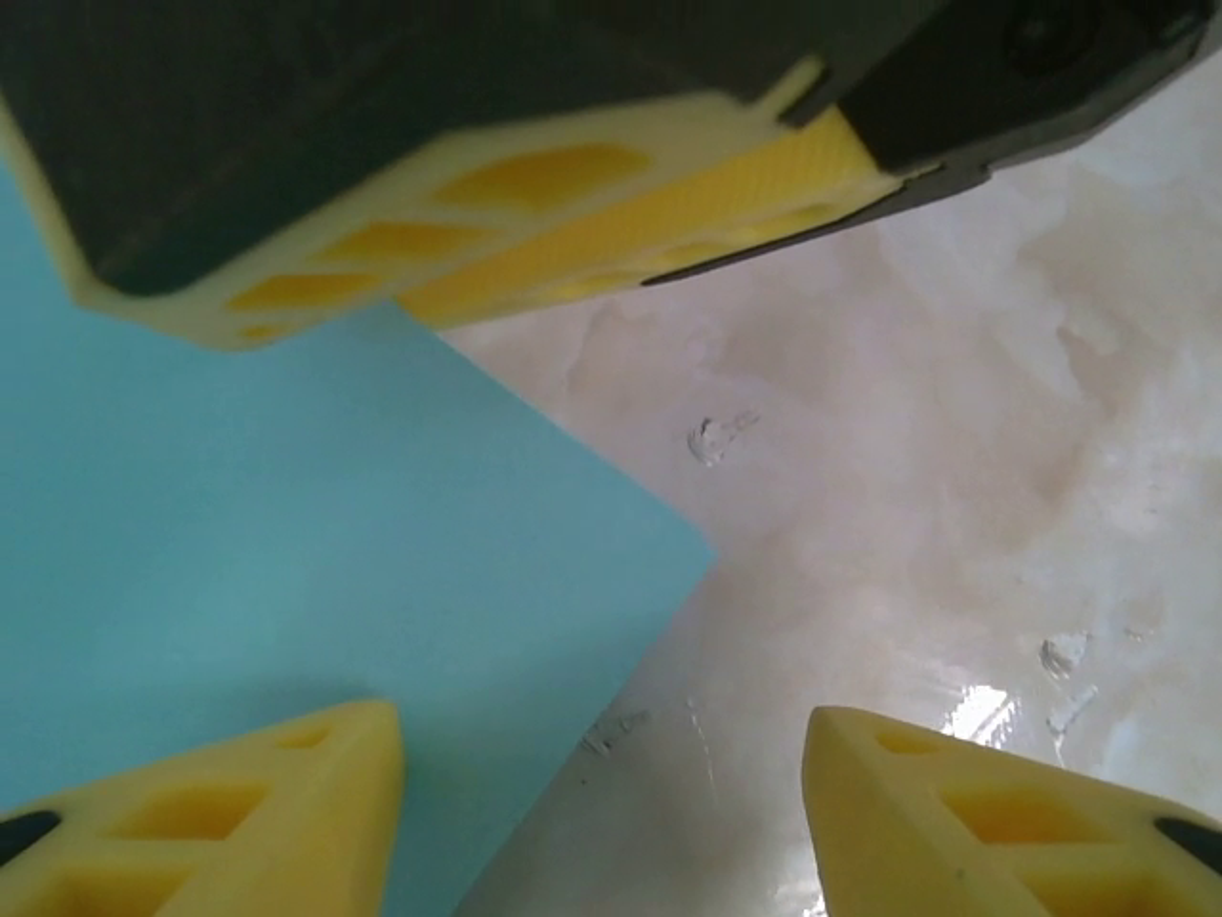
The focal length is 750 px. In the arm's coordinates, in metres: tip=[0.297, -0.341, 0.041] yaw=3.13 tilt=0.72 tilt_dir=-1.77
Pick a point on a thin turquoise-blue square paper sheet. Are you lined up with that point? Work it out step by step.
Thin turquoise-blue square paper sheet: at (316, 520)
Where the gripper would land if lowered straight down: (577, 722)
Error right in the picture ≈ -0.043 m
Error up in the picture ≈ 0.031 m
Picture right, in the arm's axes = (cos(yaw), sin(yaw)) = (cos(3.13), sin(3.13)) = (-1.000, 0.012)
Picture up, in the arm's axes = (-sin(yaw), cos(yaw)) = (-0.012, -1.000)
Move = error right × picture right + error up × picture up = -0.043 × (-1.000, 0.012) + 0.031 × (-0.012, -1.000) = (0.043, -0.032) m
Goal = tip + move = (0.297, -0.341) + (0.043, -0.032) = (0.340, -0.373) m
Length of the move = √(0.043² + (-0.032)²) = 0.054 m
Lined up (within 0.02 m)? 0.054 ≥ 0.02, so no
